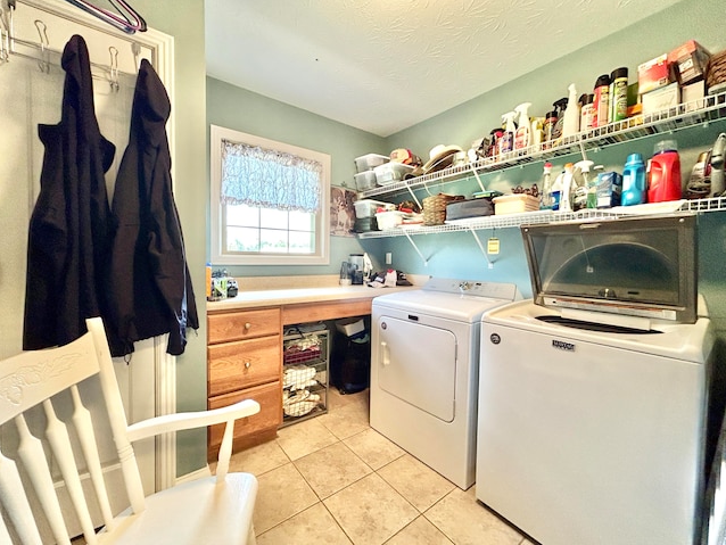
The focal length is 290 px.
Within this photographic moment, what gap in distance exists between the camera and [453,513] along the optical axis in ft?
4.46

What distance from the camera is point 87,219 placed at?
40.7 inches

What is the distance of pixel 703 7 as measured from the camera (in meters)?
1.33

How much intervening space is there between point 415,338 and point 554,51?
192 cm

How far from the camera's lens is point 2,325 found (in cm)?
106

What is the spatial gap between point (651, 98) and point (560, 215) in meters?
0.57

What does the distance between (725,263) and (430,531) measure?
1.79 metres

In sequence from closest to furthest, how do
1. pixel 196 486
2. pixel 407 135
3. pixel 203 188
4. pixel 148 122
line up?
pixel 196 486
pixel 148 122
pixel 203 188
pixel 407 135

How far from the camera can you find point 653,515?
933 millimetres

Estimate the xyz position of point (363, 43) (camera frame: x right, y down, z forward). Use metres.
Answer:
(0.00, -1.35, 1.69)

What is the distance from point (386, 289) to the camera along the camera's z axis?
2.47 m

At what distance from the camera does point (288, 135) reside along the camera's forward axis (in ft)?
7.97

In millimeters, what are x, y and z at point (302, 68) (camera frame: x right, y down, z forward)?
(-411, -1381, 1931)

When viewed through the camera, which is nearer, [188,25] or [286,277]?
[188,25]

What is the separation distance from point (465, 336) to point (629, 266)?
0.80 m

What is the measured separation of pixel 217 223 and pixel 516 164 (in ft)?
7.05

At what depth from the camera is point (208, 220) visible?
2117 millimetres

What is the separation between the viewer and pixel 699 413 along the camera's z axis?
862mm

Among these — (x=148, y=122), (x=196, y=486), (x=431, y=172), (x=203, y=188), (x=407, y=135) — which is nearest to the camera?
(x=196, y=486)

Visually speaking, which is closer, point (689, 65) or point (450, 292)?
point (689, 65)

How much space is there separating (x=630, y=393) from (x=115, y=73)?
2316 millimetres

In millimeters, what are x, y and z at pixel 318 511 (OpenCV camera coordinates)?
(-211, 1129, 1350)

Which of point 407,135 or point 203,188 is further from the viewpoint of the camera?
point 407,135
